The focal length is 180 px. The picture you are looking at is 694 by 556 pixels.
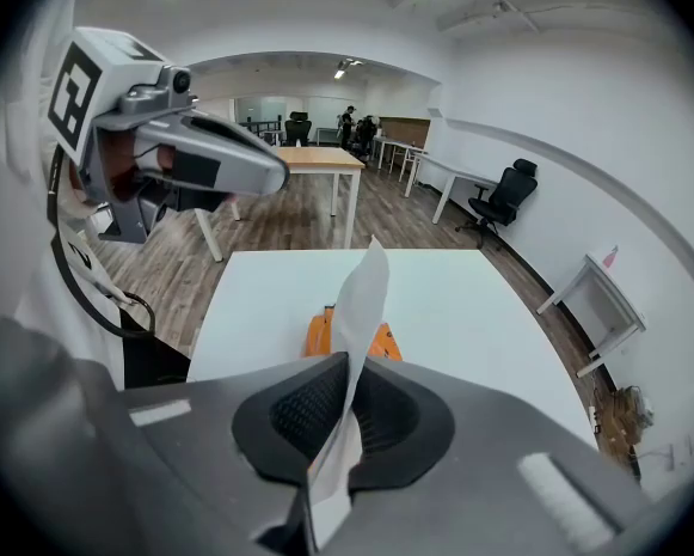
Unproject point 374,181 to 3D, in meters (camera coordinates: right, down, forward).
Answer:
(0.482, -1.719, 2.927)

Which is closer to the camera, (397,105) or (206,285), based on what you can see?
(206,285)

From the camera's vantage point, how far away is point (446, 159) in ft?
7.984

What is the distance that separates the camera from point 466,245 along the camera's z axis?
174.3 cm

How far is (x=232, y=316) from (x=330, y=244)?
4.359 ft

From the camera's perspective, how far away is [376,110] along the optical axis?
4.182 meters

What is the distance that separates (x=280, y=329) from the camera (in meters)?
0.229

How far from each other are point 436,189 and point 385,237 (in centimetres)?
207.9

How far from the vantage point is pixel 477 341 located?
23.4cm

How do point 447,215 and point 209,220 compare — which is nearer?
point 209,220

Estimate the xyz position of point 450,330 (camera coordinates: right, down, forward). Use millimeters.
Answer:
(158, 82, 248)

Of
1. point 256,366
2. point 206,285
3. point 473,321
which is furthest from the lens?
point 206,285

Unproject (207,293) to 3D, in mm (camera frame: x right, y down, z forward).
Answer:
(-950, 115, 1060)

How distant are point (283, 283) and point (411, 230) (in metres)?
1.833

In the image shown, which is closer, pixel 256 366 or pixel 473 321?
pixel 256 366

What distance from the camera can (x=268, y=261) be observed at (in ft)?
1.024

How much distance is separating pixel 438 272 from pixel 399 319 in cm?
15.3

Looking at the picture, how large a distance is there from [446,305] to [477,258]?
20.4 cm

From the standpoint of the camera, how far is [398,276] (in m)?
0.320

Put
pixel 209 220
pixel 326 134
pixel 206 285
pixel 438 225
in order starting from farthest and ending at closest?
pixel 326 134
pixel 438 225
pixel 209 220
pixel 206 285

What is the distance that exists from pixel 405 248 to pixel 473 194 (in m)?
1.649

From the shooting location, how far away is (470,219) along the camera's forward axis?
2.239 meters

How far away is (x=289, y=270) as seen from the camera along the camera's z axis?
303mm
